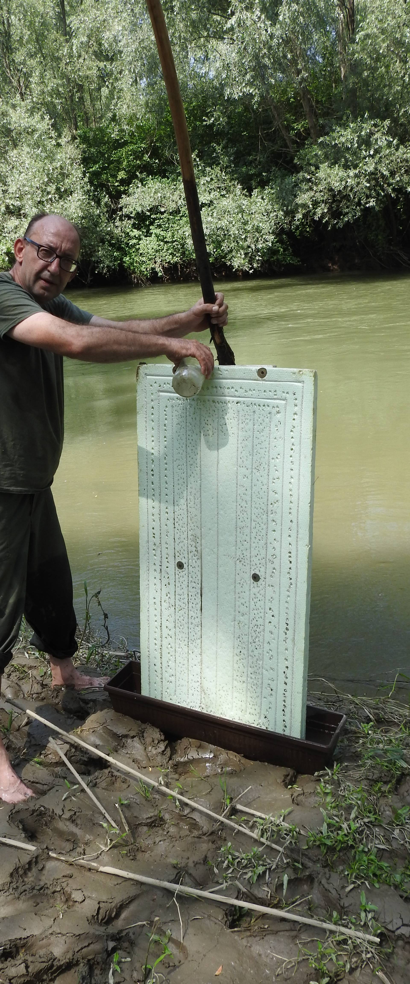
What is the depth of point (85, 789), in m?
2.223
